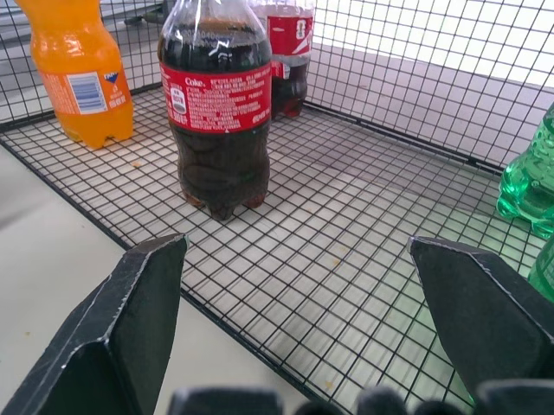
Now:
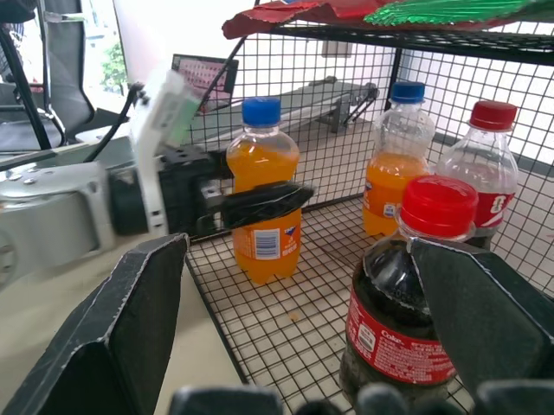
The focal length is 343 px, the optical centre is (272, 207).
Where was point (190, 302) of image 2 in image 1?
[13, 173]
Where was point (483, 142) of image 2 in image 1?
out of view
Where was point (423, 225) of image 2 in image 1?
out of view
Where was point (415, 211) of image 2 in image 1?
out of view
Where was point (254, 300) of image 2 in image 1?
[91, 160]
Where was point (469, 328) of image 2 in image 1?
on the gripper
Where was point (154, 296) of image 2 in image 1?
on the gripper
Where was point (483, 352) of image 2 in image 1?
on the gripper
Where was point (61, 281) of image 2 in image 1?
out of view
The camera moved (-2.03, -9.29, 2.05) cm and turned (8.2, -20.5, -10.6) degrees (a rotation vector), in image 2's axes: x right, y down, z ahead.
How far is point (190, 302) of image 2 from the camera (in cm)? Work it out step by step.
Match in image 1: (13, 173)
Lens distortion: small
With the camera's turn undone = (13, 173) rotated by (-8.2, 20.5, 10.6) degrees = (175, 195)
Parallax in y = 195 - 302 = -107 px
Pixels from centre = 195 - 207 = -12 px
Depth = (focal length * move down - pixels from centre * move ahead) / parallax = (343 * (-9.29) - (-12) * 2.05) / (-107) = (-3186.47 - (-24.6)) / (-107) = -3161.87 / (-107) = 29.6 cm
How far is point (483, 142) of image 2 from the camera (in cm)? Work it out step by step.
Match in image 1: out of view, so can't triangulate
Depth: about 25.5 cm
